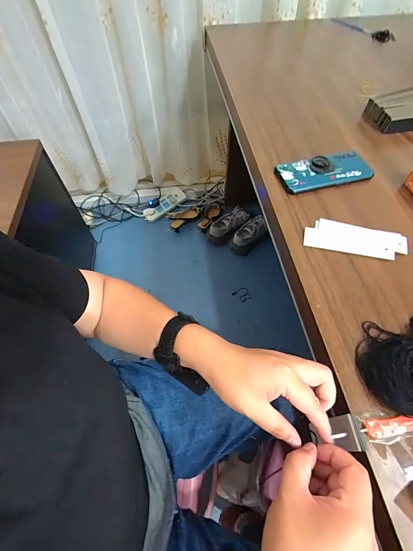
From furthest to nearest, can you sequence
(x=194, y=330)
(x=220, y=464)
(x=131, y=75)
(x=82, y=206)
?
1. (x=82, y=206)
2. (x=131, y=75)
3. (x=220, y=464)
4. (x=194, y=330)

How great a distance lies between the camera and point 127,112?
3.519 feet

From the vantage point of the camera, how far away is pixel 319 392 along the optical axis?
0.270 m

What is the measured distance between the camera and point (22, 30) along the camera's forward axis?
84.5 centimetres

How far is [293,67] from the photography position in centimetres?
103.8

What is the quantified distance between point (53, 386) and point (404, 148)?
0.692 meters

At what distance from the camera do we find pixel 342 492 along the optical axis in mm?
209

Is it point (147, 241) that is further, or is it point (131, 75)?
point (147, 241)

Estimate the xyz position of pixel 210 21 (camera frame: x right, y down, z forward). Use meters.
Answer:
(0.013, -0.787, 0.843)

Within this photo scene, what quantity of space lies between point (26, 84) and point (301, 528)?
4.511 feet

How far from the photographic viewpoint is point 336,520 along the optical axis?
0.193 meters

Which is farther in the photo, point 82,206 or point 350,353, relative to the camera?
point 82,206

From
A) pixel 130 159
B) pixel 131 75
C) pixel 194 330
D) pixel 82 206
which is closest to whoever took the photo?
pixel 194 330

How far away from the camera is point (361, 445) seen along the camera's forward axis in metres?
0.264

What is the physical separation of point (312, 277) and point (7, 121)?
117.5 cm

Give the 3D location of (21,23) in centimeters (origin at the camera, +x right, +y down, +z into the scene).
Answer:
(-56.4, -76.9, 83.0)

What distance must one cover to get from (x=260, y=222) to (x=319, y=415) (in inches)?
43.96

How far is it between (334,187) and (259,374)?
1.178ft

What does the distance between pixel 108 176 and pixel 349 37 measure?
996 mm

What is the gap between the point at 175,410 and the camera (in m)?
0.410

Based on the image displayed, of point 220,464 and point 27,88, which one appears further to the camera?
point 27,88

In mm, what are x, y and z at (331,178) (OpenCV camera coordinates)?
(214, -166, 464)

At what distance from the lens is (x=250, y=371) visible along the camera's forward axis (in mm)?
256
